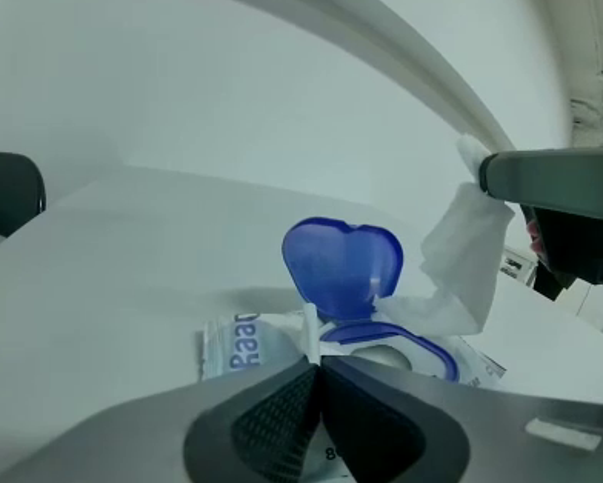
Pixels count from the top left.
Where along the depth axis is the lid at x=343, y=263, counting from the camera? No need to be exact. Looks like 16 centimetres.
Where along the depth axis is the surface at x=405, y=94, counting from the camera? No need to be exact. Looks like 86 centimetres.
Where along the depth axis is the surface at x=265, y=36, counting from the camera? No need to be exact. Looks like 58 centimetres.
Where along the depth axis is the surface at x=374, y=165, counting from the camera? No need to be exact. Looks like 96 centimetres.
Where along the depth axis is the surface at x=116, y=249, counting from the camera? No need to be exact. Looks like 21 centimetres.
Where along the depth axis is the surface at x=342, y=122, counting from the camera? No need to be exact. Looks like 81 centimetres.
